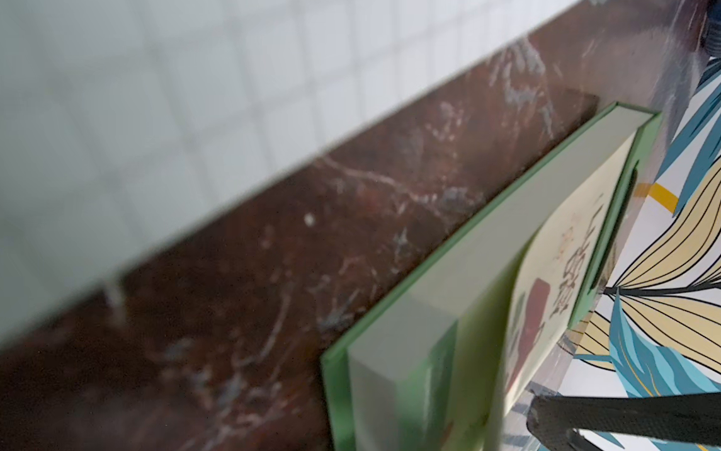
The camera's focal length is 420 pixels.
Of the two, the surface at column 448, row 122 and the surface at column 703, row 90, the one nearest the camera is the surface at column 448, row 122.
The distance from the camera to the surface at column 625, row 341 is 49.2 centimeters.
The estimated depth of the surface at column 577, row 179 from the camera is 11.1 centimeters.
The surface at column 472, row 137 is at a depth of 8.5 centimeters.
